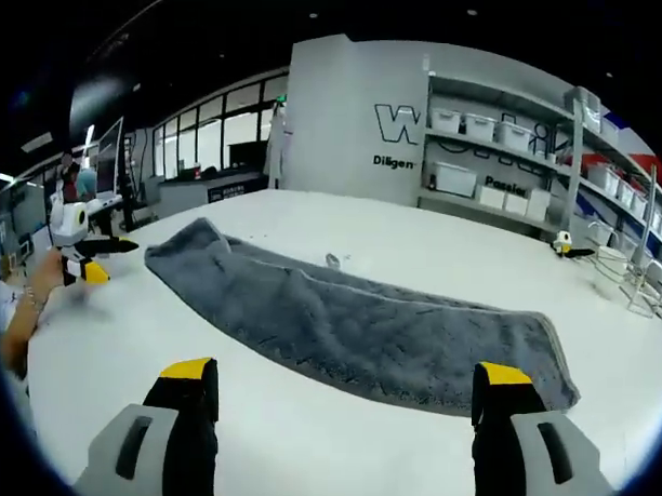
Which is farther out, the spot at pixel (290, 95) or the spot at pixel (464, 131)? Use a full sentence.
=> Depth comparison of the spot at pixel (290, 95) and the spot at pixel (464, 131): the farther is the spot at pixel (290, 95).
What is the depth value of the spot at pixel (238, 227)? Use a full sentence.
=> The distance from the camera to the spot at pixel (238, 227) is 0.57 m.
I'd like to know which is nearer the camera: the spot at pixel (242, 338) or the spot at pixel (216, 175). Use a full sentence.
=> For the spot at pixel (242, 338) versus the spot at pixel (216, 175), closer to the camera is the spot at pixel (242, 338).
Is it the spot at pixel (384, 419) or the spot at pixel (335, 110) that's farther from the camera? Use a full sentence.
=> Comparing the spot at pixel (384, 419) with the spot at pixel (335, 110), the object at greater depth is the spot at pixel (335, 110).
